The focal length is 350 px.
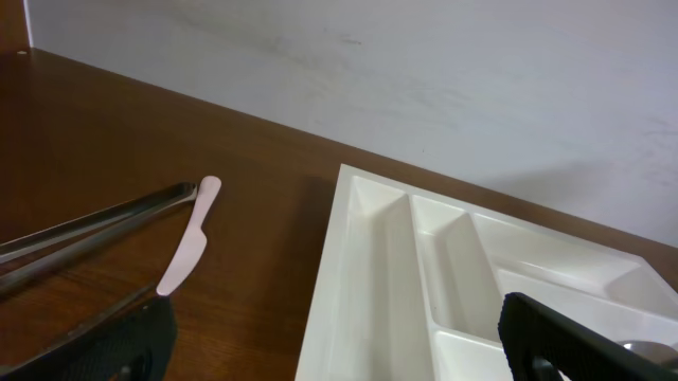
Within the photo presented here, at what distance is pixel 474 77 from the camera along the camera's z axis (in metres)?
0.560

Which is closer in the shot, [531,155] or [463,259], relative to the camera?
[463,259]

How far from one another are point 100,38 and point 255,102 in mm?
281

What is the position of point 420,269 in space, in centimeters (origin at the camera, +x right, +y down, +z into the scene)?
(7.2, 7.1, 31.4)

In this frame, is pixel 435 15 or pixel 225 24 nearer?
pixel 435 15

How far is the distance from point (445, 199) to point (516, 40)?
29.2cm

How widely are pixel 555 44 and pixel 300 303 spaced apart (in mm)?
540

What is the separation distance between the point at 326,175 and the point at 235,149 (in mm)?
137

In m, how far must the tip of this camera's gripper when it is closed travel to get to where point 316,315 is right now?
0.149

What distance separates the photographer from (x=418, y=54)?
1.807ft

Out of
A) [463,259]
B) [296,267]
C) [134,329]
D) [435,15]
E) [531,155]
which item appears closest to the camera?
[134,329]

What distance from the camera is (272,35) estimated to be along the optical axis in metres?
0.559

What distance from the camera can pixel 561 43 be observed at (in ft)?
1.722

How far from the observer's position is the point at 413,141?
0.624 metres

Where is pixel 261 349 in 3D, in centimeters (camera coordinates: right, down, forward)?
(-6.0, 11.9, 25.7)

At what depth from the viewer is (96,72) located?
582 mm

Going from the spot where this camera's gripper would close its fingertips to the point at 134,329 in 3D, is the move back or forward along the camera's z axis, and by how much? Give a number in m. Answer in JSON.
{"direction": "back", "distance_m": 0.018}

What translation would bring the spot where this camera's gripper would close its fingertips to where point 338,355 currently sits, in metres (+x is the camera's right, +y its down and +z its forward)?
(-0.001, 0.095, 0.174)

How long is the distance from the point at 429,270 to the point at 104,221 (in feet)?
1.089

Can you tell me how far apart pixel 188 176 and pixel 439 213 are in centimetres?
31.2

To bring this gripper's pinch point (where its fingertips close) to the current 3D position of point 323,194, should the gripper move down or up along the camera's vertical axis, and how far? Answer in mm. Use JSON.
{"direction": "up", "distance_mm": 30}

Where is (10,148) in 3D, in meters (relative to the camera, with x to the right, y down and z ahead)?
(-0.350, -0.045, 0.361)

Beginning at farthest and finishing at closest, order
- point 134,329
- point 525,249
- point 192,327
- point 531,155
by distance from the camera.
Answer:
point 531,155, point 525,249, point 192,327, point 134,329

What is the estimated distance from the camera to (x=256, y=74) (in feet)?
1.934

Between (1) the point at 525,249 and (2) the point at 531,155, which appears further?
(2) the point at 531,155

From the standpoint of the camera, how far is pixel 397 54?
0.554 meters

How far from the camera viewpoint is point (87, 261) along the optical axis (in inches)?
10.81
